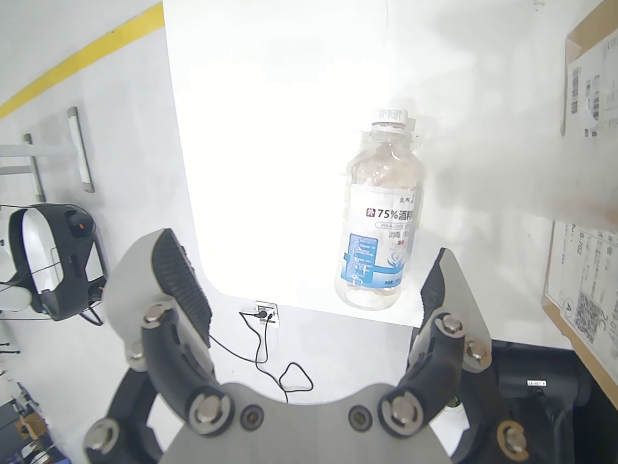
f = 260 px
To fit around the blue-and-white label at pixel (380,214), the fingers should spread 0.052 m.
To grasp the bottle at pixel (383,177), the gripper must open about 0.061 m.
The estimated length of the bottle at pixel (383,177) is 0.176 m.
